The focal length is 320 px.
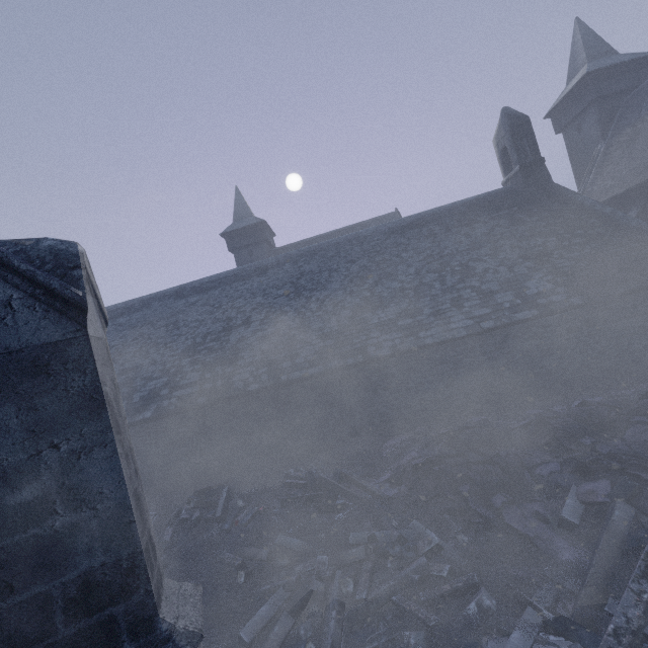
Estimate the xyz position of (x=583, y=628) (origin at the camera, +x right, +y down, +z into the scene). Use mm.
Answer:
(2909, 3408, 3629)

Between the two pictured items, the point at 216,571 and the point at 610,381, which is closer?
the point at 216,571

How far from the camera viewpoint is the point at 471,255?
13977 millimetres

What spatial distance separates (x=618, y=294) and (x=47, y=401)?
1443cm

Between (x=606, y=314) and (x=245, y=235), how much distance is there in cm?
2631

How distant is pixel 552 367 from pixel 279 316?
10430mm

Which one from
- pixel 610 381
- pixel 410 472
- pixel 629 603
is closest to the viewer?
pixel 629 603

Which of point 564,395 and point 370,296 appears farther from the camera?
point 370,296

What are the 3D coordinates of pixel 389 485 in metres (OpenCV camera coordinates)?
(1.61, 3.99, 8.01)

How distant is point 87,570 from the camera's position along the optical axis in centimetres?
218

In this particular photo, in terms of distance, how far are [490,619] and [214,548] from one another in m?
5.80

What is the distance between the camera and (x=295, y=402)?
11727mm

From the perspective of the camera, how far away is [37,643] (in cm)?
204

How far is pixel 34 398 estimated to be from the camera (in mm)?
2188

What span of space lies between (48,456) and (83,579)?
2.81 ft

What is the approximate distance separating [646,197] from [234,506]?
913 inches

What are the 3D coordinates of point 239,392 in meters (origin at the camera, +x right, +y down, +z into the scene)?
(-3.07, 2.48, 11.75)

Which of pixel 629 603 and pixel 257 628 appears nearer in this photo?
pixel 629 603

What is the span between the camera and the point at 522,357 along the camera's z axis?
11.1 m

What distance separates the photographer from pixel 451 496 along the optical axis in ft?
20.5

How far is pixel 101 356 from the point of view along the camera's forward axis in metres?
2.52

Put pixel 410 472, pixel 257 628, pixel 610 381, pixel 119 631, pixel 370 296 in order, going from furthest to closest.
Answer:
1. pixel 370 296
2. pixel 610 381
3. pixel 410 472
4. pixel 257 628
5. pixel 119 631

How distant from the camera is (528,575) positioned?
14.4 ft
